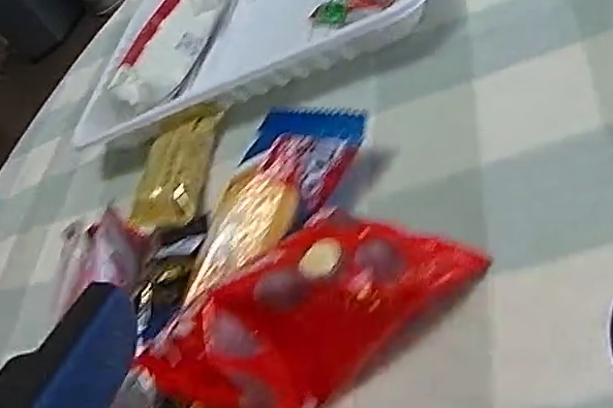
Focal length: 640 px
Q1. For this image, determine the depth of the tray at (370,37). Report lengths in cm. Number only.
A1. 34.0

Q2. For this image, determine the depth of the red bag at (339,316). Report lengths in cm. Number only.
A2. 20.3

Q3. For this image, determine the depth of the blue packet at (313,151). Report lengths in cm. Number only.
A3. 27.5

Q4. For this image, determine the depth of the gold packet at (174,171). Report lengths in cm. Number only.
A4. 33.5

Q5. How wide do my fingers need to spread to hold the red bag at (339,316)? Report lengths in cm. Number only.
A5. 5.2

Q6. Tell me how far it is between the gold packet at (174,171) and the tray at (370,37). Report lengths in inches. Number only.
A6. 5.1

